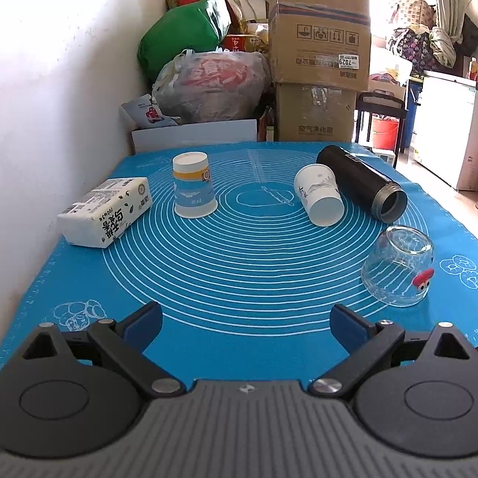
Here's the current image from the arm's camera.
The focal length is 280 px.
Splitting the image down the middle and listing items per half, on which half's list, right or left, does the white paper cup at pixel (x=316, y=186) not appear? left
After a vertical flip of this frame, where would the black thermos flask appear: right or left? right
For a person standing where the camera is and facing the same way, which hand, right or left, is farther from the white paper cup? left
